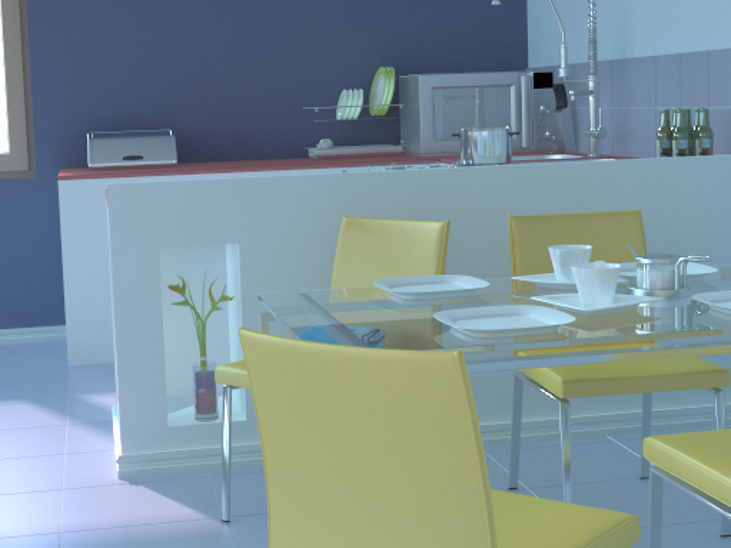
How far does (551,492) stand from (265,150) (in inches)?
110

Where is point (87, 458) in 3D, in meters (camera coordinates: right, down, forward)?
(-0.80, 0.53, 3.65)

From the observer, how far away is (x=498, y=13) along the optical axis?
5.79 meters

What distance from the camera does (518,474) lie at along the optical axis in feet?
11.1

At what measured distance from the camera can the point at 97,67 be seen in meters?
5.44

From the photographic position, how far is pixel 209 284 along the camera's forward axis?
3809 millimetres

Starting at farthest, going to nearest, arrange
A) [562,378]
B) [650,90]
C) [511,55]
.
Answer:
[511,55], [650,90], [562,378]

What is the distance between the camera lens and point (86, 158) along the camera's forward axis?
548cm

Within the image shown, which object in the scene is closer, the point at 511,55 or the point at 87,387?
the point at 87,387

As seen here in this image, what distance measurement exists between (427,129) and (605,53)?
84cm

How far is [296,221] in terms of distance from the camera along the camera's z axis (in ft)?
11.4

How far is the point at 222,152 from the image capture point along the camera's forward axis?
5.60 m

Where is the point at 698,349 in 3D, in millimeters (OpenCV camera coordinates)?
(574, 130, 2216)

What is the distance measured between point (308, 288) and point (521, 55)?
270cm

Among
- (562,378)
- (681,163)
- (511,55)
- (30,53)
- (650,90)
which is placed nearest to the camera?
(562,378)

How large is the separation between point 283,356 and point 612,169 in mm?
2219

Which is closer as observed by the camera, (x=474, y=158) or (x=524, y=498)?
(x=524, y=498)

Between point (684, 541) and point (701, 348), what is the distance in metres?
0.80

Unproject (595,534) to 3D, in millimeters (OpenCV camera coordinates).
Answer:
(322, 364, 1805)

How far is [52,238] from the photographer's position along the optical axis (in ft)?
18.0

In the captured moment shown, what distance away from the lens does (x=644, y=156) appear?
467 cm

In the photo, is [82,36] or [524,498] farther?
[82,36]

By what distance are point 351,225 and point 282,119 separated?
2458 millimetres
